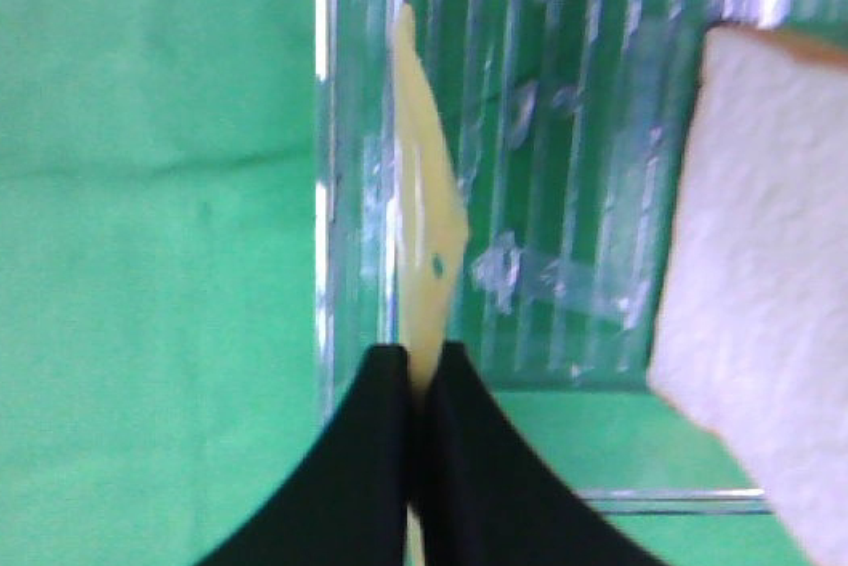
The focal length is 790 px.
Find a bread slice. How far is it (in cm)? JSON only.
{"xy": [791, 332], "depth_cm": 18.3}
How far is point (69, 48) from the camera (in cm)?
22.0
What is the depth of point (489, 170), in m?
0.234
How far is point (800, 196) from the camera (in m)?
0.181
